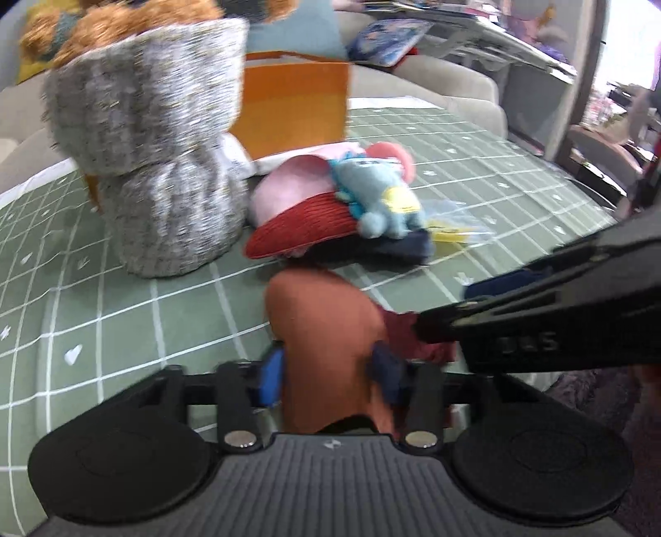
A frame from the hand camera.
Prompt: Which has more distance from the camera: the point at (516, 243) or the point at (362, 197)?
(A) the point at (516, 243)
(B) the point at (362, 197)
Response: (A) the point at (516, 243)

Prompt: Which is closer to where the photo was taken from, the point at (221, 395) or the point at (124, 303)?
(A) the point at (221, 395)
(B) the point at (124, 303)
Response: (A) the point at (221, 395)

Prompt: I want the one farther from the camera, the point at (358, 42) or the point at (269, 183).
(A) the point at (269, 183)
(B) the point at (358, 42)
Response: (B) the point at (358, 42)

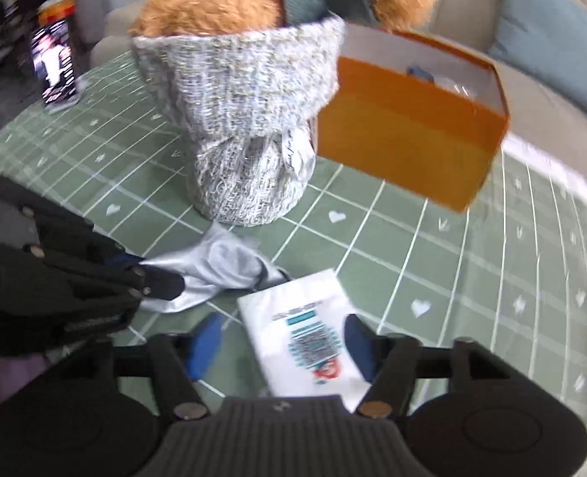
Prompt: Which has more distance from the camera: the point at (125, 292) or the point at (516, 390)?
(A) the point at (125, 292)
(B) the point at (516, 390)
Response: (A) the point at (125, 292)

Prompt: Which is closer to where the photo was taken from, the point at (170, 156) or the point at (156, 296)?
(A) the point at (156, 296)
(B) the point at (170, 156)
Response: (A) the point at (156, 296)

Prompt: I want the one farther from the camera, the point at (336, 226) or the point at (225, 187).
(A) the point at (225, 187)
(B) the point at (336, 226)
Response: (B) the point at (336, 226)

